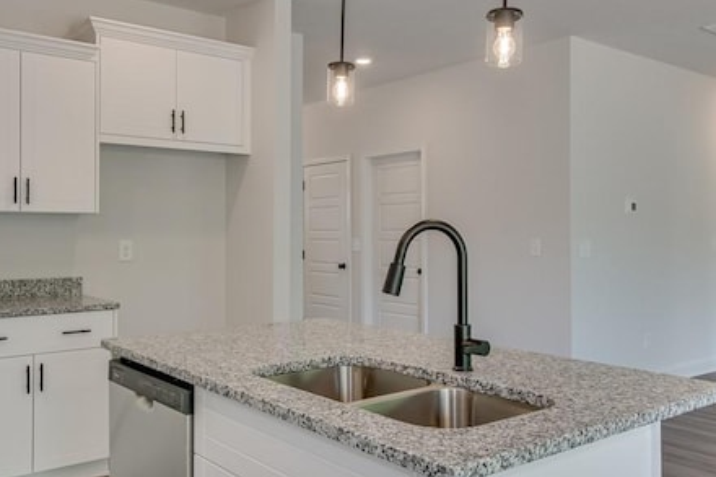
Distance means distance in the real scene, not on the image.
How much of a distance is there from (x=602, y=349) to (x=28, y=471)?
3783mm

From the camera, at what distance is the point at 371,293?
21.7ft

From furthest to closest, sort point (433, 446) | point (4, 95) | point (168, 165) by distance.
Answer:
point (168, 165), point (4, 95), point (433, 446)

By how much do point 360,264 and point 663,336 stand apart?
2672mm

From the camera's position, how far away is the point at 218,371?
1.85m

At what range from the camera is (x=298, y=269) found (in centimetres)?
484

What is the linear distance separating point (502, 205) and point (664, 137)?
1561mm

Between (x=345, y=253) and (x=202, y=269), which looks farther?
(x=345, y=253)

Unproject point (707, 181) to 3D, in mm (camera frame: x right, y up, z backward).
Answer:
(3071, 504, -6160)

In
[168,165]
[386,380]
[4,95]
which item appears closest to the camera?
[386,380]

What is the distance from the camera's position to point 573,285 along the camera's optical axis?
4.87 meters

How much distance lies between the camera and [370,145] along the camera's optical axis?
21.4 feet

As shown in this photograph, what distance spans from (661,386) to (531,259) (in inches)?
137

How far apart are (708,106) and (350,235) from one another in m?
3.42

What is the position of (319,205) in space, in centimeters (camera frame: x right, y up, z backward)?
(-39, 34, -713)

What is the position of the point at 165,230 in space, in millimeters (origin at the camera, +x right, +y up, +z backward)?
(-1149, 50, -4153)

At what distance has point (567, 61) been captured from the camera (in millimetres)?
4860

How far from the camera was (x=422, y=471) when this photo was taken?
1.18 metres

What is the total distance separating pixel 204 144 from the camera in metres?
3.93

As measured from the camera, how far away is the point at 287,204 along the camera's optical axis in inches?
157

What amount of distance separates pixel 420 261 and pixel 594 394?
14.5 feet

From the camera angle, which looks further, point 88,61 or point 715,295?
point 715,295

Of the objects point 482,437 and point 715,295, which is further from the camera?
point 715,295
